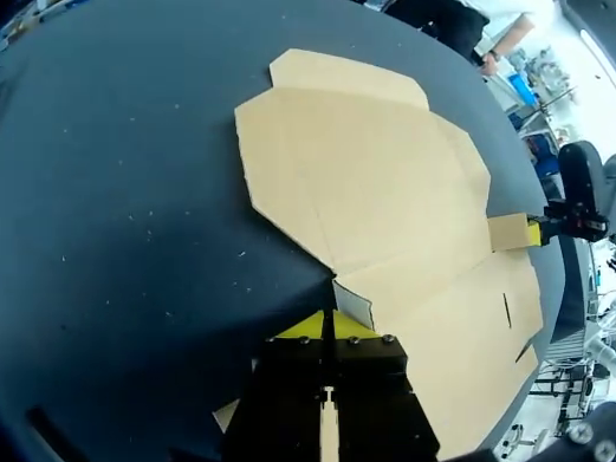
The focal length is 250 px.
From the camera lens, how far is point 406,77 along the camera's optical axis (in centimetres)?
23.4

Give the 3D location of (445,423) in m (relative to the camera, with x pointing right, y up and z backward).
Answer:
(0.105, -0.157, -0.131)

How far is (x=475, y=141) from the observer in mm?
276

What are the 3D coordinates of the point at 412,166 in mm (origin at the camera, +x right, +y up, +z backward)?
(86, 54, -190)

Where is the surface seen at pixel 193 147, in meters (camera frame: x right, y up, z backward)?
(-0.066, 0.047, -0.126)

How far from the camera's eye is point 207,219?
11.9 cm

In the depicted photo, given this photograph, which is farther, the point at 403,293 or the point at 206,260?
the point at 403,293

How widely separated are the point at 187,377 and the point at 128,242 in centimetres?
7.0

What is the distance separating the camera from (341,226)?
14.6 centimetres

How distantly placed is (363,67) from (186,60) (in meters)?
0.168

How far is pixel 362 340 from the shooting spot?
78mm

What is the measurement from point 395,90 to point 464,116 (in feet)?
0.513

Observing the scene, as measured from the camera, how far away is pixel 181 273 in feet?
0.351

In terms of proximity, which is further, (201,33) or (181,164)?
(201,33)

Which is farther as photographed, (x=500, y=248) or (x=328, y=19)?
(x=328, y=19)

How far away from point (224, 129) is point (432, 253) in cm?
16.8

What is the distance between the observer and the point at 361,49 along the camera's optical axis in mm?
232

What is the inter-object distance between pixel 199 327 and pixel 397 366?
87 millimetres

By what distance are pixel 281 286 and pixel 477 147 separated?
318 millimetres

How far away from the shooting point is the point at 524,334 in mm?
205

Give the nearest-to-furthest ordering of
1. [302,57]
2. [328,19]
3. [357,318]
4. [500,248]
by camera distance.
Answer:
[357,318]
[302,57]
[500,248]
[328,19]

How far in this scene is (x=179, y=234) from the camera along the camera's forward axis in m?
0.112

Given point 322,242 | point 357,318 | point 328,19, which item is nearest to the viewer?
point 357,318
